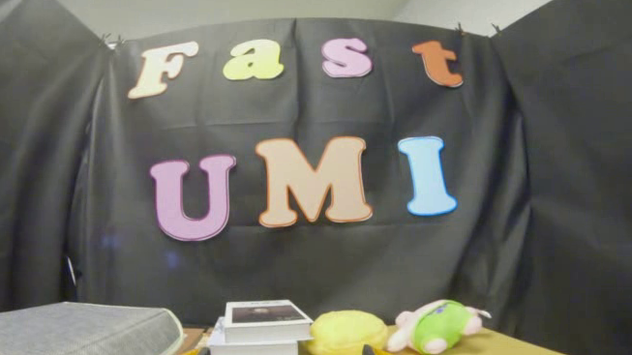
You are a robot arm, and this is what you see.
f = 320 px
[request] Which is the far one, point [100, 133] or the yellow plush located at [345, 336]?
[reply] point [100, 133]
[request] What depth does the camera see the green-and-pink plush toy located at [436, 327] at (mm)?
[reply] ~512 millimeters
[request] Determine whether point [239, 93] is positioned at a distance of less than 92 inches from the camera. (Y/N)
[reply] Y
